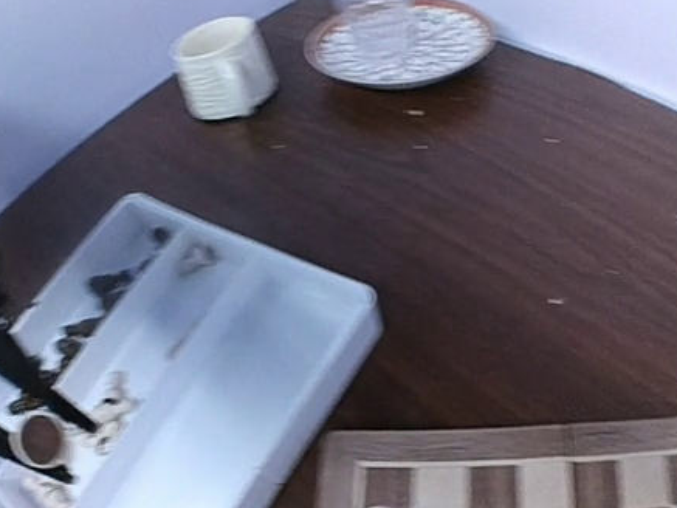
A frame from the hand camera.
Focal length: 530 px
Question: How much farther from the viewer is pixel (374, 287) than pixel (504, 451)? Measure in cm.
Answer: 12.1 centimeters

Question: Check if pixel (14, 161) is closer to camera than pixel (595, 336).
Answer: no

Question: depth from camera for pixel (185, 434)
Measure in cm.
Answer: 34.1 centimeters

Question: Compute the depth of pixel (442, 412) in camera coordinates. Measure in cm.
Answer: 31.9 centimeters

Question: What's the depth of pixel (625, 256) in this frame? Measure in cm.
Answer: 36.1 centimeters

